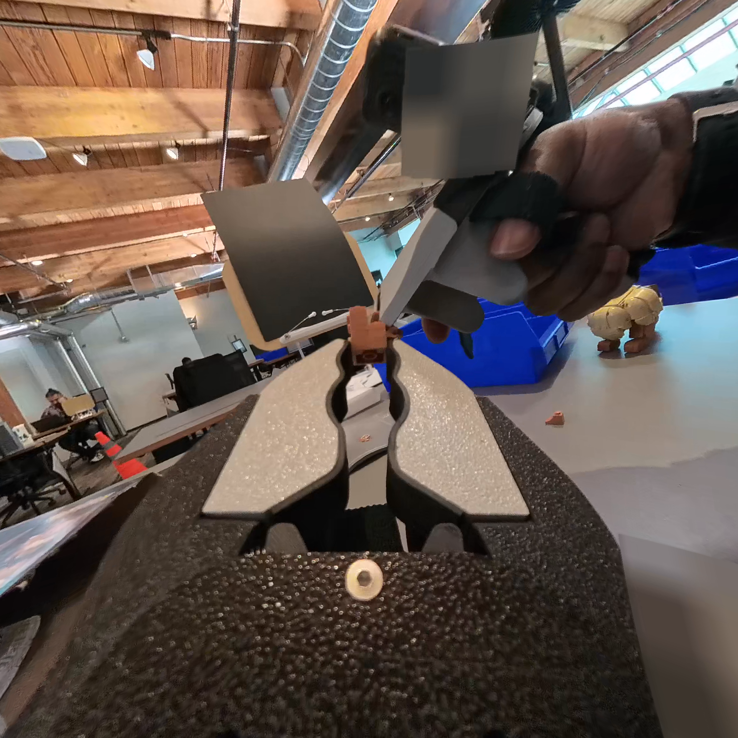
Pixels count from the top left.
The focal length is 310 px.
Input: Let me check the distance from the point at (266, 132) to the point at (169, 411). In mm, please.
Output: About 3334 millimeters.
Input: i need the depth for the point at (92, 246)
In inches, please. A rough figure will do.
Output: About 177 inches.
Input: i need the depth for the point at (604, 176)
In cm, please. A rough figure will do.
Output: About 15 centimeters.
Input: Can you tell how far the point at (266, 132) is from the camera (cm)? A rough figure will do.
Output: About 334 centimeters.
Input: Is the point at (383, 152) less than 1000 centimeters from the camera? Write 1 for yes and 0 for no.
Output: 1
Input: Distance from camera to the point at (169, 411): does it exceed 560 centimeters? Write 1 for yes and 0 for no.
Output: 0
